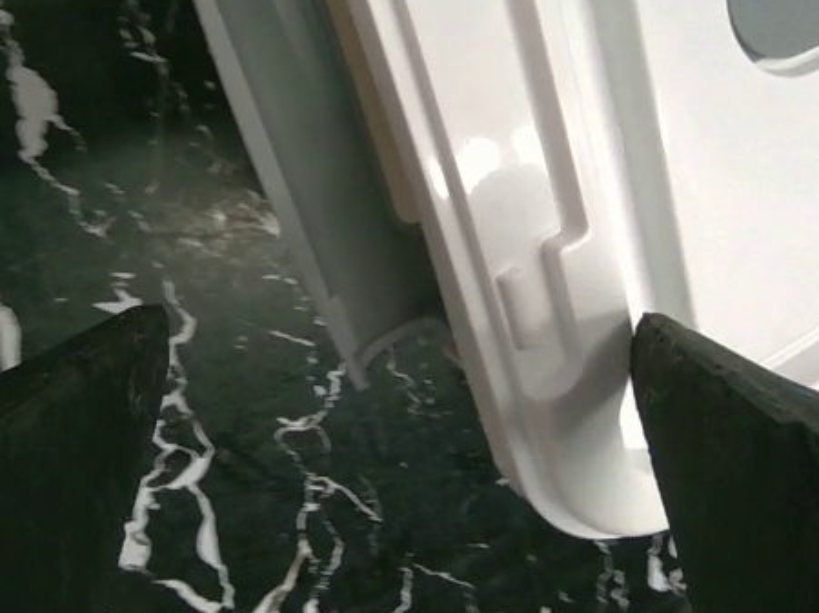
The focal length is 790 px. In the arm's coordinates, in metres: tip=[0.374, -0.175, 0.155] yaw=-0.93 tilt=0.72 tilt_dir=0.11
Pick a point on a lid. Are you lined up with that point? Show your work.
Lid: pixel (778, 44)
Spot straight below the gripper: (395, 326)
Gap right in the picture ≈ 0.067 m
Gap up in the picture ≈ 0.053 m
Picture right, in the arm's axes = (cos(yaw), sin(yaw)) = (cos(-0.93), sin(-0.93)) = (0.598, -0.802)
Picture up, in the arm's axes = (-sin(yaw), cos(yaw)) = (0.802, 0.598)
Move = gap right × picture right + gap up × picture up = 0.067 × (0.598, -0.802) + 0.053 × (0.802, 0.598) = (0.083, -0.022) m
Goal = tip + move = (0.374, -0.175) + (0.083, -0.022) = (0.457, -0.197) m
Length of the move = √(0.083² + (-0.022)²) = 0.086 m
Lined up (within 0.02 m)? 0.086 ≥ 0.02, so no
